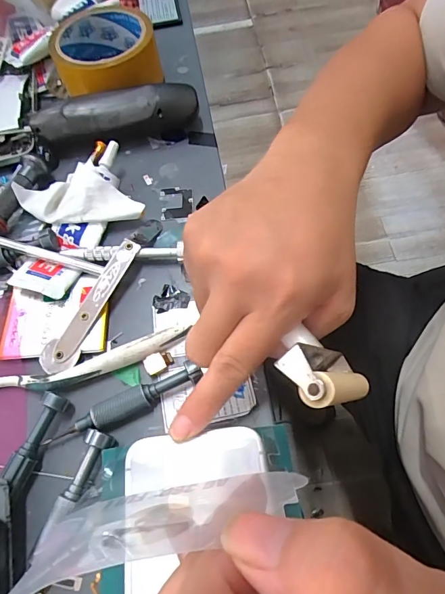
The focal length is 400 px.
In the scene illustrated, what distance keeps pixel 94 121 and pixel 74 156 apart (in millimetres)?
44

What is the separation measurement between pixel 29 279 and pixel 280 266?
0.195m

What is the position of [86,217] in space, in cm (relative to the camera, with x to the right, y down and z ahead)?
(-10.6, -6.2, 31.5)

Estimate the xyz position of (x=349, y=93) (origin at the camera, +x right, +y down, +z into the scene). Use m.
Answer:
(0.087, -0.138, 0.274)

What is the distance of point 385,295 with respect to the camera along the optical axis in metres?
0.528

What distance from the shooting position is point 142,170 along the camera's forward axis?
1.160 feet

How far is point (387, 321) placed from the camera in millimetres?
492

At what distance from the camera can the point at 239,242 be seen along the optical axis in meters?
0.203

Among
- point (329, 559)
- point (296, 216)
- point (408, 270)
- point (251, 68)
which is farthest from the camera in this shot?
point (251, 68)

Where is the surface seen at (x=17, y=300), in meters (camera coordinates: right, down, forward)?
(-0.152, 0.002, 0.297)

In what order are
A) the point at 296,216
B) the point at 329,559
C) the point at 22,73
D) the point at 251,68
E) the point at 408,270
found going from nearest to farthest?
1. the point at 329,559
2. the point at 296,216
3. the point at 22,73
4. the point at 408,270
5. the point at 251,68

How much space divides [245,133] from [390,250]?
2.147 ft

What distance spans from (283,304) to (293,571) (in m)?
0.120

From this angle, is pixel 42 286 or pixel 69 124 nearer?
pixel 42 286

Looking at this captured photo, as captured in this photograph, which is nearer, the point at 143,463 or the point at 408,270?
the point at 143,463

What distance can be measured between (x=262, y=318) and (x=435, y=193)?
3.974ft

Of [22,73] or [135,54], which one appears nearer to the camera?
[135,54]

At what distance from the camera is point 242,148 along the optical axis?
1.388 meters

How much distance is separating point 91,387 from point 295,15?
1.917m

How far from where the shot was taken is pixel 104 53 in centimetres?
41.7

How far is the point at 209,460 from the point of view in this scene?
0.219 meters

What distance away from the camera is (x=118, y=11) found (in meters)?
0.381

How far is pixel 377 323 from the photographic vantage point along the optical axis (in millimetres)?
492
